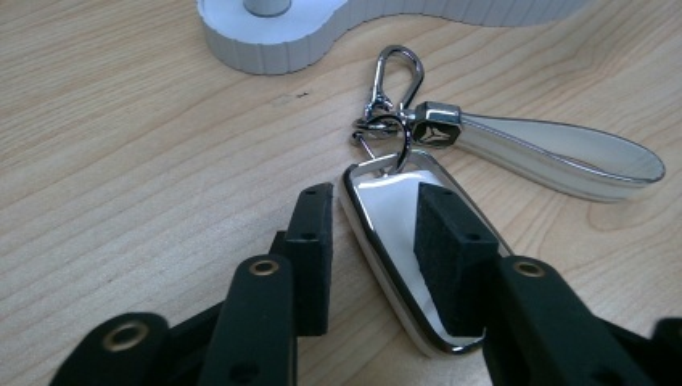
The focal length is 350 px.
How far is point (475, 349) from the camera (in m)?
0.094
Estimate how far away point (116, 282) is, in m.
0.109
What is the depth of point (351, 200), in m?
0.112
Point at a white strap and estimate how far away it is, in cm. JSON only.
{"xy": [583, 161], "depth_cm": 13.7}
